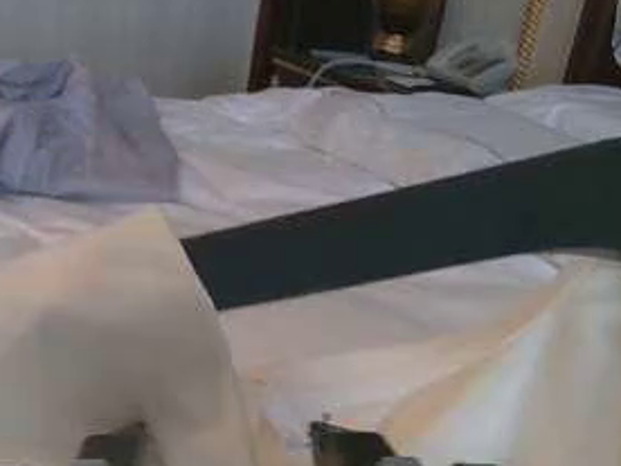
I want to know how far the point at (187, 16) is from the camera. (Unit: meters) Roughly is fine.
3.5 meters.
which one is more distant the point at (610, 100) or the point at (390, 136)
The point at (610, 100).
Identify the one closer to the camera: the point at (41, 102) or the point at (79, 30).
The point at (41, 102).
